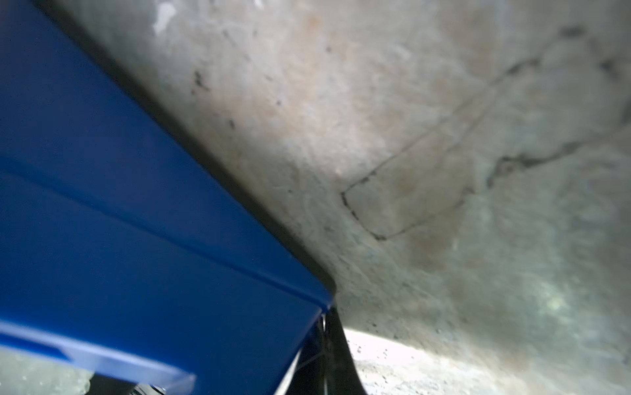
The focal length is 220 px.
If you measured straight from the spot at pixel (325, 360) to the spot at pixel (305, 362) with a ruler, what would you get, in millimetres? 6 millimetres
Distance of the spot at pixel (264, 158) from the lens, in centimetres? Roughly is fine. 7 centimetres
